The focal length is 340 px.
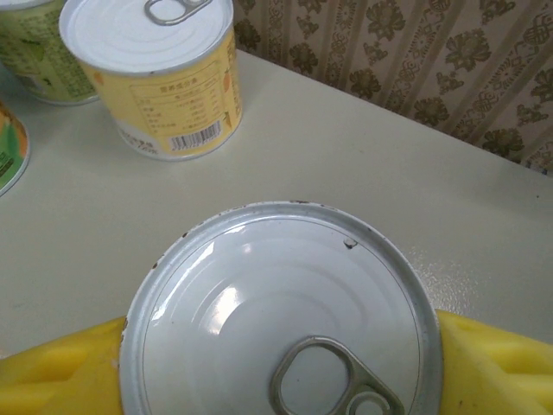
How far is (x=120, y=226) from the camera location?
0.17 metres

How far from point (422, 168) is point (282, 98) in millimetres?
94

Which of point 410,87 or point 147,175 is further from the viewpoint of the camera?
point 410,87

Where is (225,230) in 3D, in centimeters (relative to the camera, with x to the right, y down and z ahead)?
(-1.3, 0.5, 8.2)

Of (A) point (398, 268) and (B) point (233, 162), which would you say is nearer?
(A) point (398, 268)

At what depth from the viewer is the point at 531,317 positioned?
0.15 meters

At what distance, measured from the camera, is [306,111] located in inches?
8.14

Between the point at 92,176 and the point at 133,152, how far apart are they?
25 millimetres

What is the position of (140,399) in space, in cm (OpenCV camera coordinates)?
(-3.1, 4.2, 7.3)

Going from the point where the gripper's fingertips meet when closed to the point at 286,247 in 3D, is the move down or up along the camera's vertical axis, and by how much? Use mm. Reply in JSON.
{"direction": "up", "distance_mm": 25}

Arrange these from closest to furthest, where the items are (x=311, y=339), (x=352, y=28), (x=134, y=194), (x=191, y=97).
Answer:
(x=311, y=339) → (x=191, y=97) → (x=134, y=194) → (x=352, y=28)

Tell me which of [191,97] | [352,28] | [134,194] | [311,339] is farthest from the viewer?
[352,28]

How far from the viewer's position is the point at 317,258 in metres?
0.08

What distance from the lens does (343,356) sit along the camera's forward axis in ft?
0.25

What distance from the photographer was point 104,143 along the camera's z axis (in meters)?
0.19

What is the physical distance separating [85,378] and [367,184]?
0.15 m

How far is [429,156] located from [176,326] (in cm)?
17.0

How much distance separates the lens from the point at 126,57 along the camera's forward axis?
137 millimetres

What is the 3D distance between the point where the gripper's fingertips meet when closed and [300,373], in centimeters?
1.8

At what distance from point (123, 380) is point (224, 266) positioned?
0.108ft

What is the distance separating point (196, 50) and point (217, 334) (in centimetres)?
11.5

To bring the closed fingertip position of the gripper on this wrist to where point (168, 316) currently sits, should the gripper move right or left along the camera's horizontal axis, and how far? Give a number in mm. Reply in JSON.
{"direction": "left", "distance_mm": 28}

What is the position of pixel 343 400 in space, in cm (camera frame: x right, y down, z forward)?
(1.4, 4.3, 7.4)

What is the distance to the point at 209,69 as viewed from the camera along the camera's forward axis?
0.15m

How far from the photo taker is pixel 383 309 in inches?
3.13

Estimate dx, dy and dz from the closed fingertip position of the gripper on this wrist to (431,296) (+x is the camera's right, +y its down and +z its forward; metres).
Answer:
(0.069, 0.007, 0.063)
